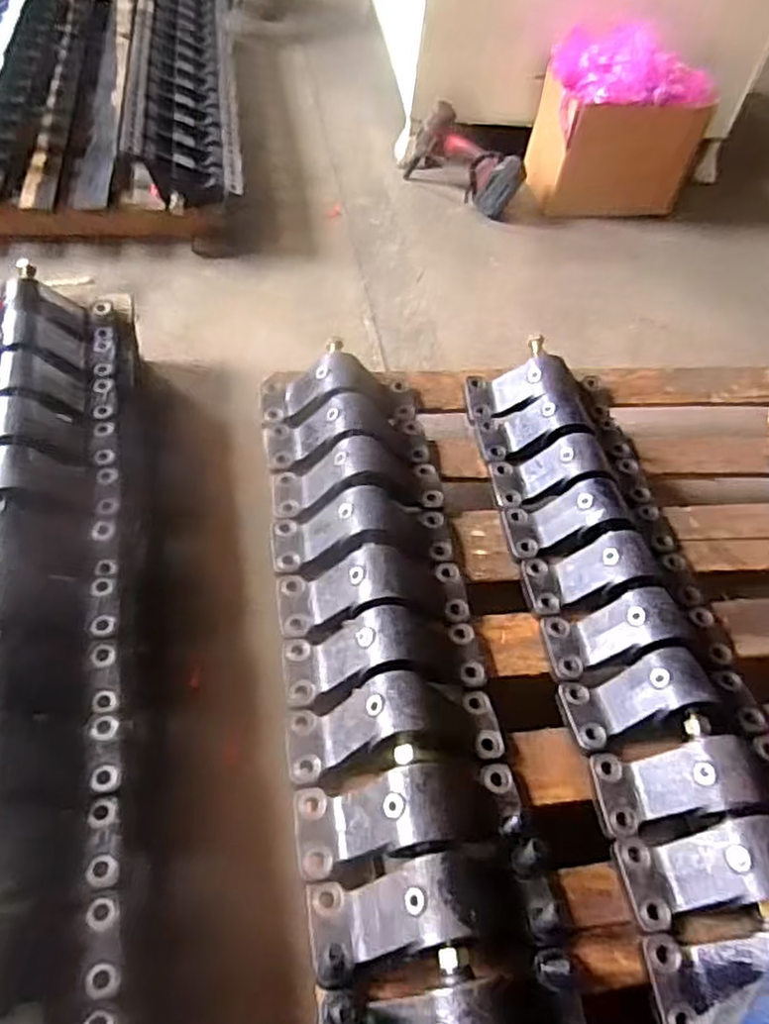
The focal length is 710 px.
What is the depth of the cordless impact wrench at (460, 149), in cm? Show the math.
Opposite edges: (416, 136), (521, 185)
Real size parallel to the image plane ≈ 26.9 cm
Size in the image = √((521 − 416)² + (185 − 136)²) = 116 px
Depth = focal length × real size ÷ size in the image = 710 × 26.9 ÷ 116 = 164.6 cm
